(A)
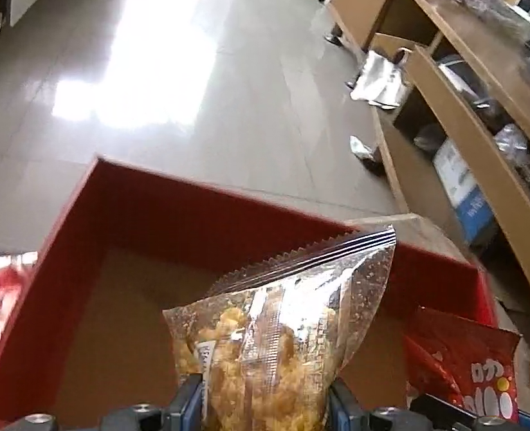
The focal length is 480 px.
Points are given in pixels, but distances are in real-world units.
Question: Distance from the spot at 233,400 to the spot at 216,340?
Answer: Approximately 2 cm.

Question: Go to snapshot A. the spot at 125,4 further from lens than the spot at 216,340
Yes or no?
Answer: Yes.

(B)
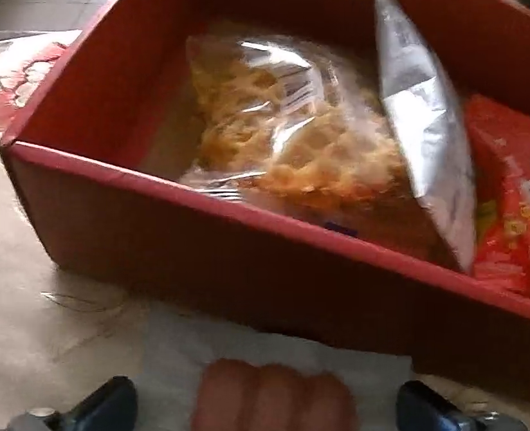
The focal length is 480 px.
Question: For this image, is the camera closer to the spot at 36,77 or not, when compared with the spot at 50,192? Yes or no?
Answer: No.

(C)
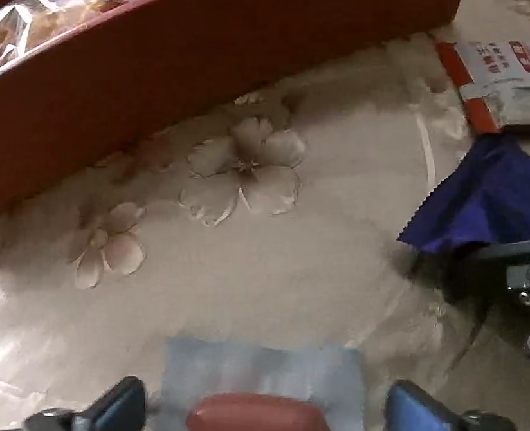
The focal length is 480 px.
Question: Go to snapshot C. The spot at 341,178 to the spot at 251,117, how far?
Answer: That's roughly 5 cm.

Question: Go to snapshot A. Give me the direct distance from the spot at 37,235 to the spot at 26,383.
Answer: About 50 cm apart.

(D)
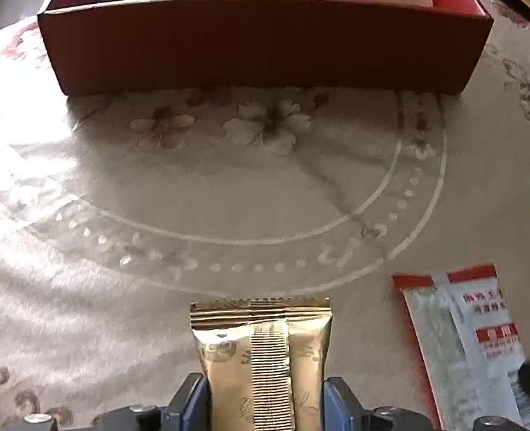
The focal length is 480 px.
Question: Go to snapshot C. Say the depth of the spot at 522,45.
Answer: Its depth is about 21 cm.

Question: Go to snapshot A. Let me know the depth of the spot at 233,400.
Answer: 13 cm or so.

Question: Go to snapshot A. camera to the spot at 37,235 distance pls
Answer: Depth: 66 cm.

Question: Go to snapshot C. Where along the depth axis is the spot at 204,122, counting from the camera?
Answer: It's roughly 21 cm from the lens.

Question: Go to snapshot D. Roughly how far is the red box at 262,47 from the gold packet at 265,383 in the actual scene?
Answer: About 21 cm, straight-line.

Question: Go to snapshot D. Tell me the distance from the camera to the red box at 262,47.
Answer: Roughly 28 cm from the viewpoint.

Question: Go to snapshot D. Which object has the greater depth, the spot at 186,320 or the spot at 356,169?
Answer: Looks like the spot at 356,169.

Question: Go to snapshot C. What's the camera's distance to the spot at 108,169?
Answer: I'd say 20 cm.

